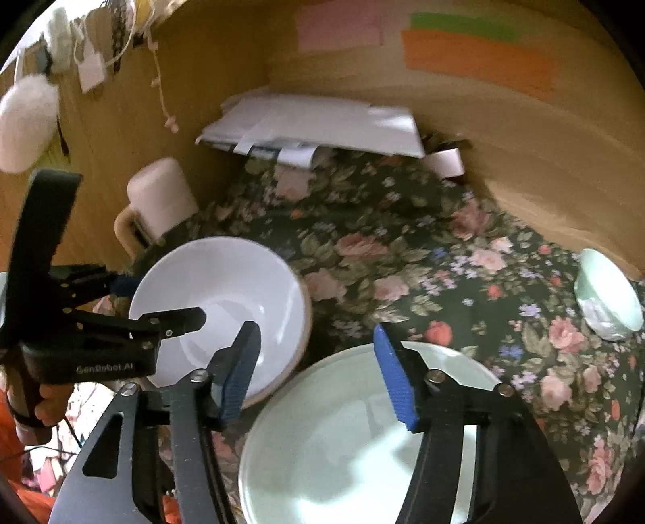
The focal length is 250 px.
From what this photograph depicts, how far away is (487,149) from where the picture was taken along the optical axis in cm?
25.4

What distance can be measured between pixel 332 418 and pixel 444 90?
39.1cm

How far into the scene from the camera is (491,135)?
23.7cm

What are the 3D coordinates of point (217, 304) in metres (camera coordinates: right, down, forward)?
(-0.088, 0.034, 0.213)

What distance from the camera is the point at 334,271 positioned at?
0.889 feet

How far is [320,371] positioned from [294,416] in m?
0.039

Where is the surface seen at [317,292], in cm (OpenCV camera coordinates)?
(0.3, 2.5, 25.5)

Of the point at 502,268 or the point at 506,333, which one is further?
the point at 502,268

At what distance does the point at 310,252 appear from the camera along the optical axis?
0.968ft

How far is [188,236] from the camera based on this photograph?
11.62 inches

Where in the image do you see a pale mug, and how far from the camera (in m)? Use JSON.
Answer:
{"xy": [161, 202], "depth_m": 0.254}

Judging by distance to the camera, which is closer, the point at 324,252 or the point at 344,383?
the point at 344,383

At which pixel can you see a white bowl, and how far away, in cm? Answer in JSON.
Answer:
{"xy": [226, 290], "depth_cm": 21.6}

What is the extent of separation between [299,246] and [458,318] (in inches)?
7.81

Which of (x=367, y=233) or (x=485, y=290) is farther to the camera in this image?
(x=367, y=233)

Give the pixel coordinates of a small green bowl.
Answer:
(609, 306)

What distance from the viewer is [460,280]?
0.237 m

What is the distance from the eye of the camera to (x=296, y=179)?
30.3 centimetres

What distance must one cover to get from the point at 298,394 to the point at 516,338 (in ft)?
0.689

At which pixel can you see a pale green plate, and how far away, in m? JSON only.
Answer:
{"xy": [355, 443], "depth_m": 0.146}

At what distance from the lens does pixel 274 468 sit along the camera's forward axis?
0.127m
